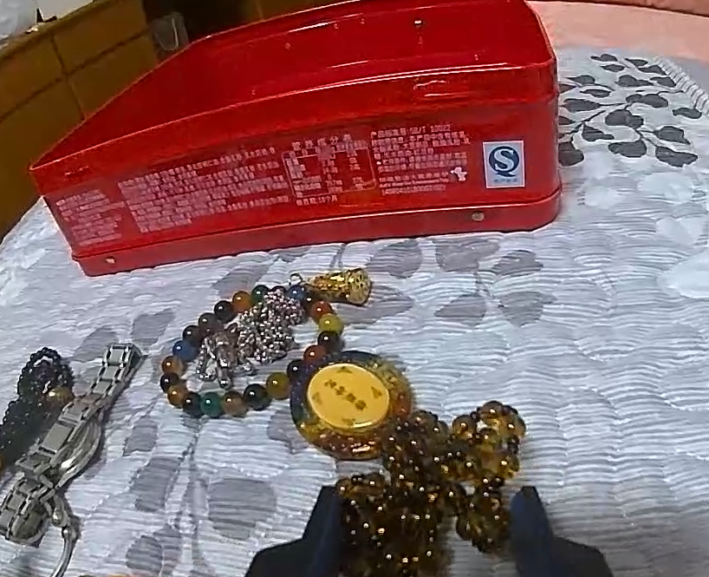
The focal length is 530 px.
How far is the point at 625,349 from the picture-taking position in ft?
0.481

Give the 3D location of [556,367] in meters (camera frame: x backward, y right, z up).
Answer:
(-0.148, 0.060, -0.022)

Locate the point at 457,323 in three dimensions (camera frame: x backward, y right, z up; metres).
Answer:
(-0.171, 0.033, -0.011)

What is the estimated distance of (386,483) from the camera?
0.124m

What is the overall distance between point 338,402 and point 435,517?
48 millimetres

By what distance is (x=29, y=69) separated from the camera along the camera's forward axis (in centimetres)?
128.5

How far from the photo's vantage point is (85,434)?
169mm

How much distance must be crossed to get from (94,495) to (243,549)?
6.3cm

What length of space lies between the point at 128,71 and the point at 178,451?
1.815 meters

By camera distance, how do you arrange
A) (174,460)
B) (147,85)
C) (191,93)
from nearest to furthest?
(174,460), (147,85), (191,93)

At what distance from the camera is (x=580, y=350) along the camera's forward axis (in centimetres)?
15.1

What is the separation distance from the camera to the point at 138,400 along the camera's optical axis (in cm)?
18.1

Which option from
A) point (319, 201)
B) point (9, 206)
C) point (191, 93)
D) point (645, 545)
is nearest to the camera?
point (645, 545)

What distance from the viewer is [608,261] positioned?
0.586 feet

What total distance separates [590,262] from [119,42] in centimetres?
183.7

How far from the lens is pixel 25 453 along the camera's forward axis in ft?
0.574

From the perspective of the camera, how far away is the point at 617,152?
0.783 ft

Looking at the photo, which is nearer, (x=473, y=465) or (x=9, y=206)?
(x=473, y=465)

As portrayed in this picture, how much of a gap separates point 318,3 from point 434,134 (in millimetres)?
2655

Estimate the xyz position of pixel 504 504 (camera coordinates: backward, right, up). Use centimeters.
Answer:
(-11.3, 3.4, -5.0)

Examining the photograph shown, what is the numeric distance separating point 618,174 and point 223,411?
197mm

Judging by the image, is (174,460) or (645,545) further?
(174,460)

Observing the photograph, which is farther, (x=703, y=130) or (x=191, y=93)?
(x=191, y=93)
